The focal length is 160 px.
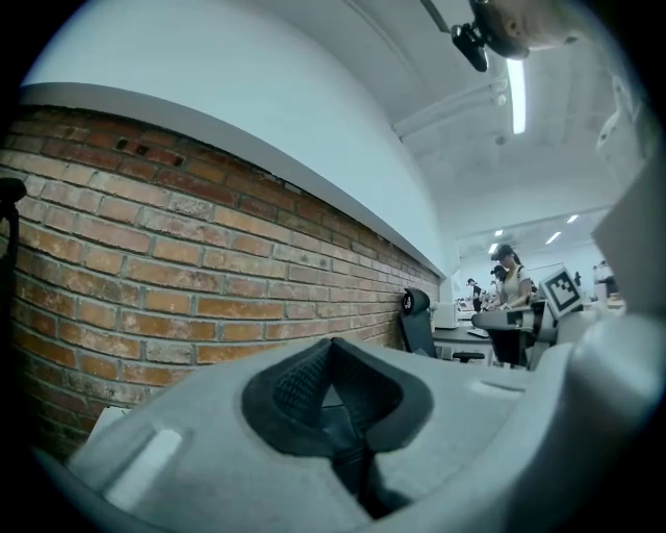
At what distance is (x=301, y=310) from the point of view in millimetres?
487

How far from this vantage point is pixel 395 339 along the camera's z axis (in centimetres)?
93.5

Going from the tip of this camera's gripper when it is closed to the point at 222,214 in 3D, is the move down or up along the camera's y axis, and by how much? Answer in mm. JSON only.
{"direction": "up", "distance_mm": 181}

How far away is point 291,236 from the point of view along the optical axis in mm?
499

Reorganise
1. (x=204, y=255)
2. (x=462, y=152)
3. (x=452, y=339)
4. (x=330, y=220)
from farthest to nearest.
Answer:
1. (x=462, y=152)
2. (x=452, y=339)
3. (x=330, y=220)
4. (x=204, y=255)

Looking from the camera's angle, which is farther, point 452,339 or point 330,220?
point 452,339

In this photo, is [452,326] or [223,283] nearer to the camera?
[223,283]

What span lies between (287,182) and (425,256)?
1.163m

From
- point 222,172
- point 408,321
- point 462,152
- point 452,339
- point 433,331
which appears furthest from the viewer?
point 462,152

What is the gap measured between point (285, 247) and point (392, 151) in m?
1.207

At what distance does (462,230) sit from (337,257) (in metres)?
2.762

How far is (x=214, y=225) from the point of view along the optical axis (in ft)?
1.109

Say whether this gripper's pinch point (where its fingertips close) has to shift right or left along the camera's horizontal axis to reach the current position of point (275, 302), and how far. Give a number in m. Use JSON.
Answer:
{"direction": "left", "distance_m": 0.173}

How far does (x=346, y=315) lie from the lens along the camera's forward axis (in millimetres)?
629

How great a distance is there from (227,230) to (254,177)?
194mm

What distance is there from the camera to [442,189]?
96.48 inches

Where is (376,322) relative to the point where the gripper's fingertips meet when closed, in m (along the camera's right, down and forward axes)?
(0.224, 0.257, 0.678)

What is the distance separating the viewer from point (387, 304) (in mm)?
896

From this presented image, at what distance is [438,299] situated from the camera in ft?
7.075

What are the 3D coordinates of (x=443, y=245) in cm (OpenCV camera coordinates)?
(189.8, -31.8, 234.5)

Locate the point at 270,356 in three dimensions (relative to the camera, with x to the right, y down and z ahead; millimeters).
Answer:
(-36, 53, 79)

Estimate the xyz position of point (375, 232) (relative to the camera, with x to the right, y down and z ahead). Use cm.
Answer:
(24.9, -18.2, 89.0)

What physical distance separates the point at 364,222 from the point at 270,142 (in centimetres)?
50.7

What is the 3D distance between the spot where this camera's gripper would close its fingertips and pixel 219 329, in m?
0.362

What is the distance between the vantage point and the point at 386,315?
87.2cm

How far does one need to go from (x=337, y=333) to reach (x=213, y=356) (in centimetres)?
42.6

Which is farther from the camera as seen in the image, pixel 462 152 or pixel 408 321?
pixel 462 152
